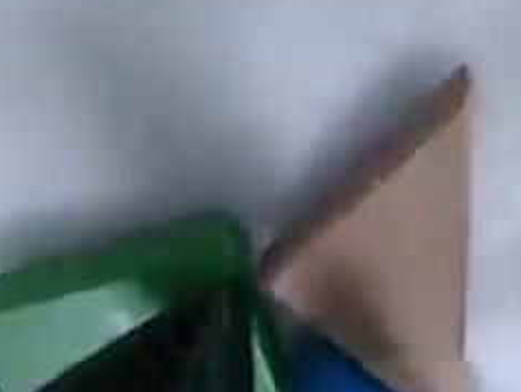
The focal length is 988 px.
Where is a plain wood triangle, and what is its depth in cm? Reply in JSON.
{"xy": [407, 250], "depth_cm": 11.4}
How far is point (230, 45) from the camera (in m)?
0.113
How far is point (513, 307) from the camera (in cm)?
12.6
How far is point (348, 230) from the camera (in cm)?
11.3
